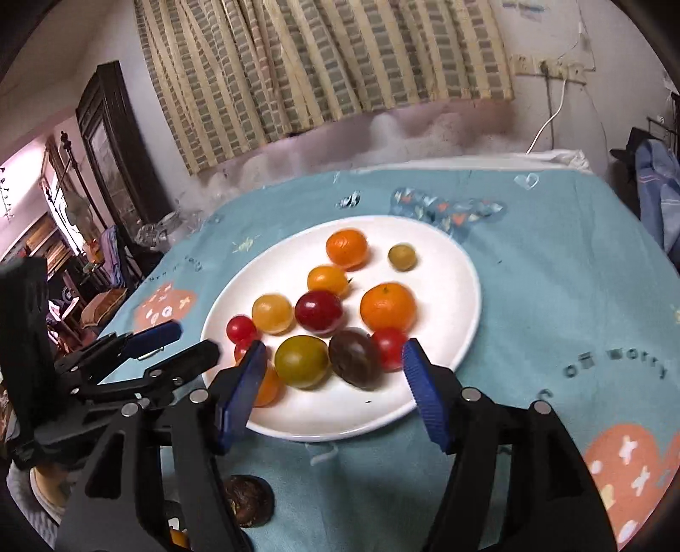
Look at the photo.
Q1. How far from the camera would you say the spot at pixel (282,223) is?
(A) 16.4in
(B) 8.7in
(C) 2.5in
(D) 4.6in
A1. A

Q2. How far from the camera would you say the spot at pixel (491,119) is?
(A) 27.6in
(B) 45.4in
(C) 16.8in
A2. A

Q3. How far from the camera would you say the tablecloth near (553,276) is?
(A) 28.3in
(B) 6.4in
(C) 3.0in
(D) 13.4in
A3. B

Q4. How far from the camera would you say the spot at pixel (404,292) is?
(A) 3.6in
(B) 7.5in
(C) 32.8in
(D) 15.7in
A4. B

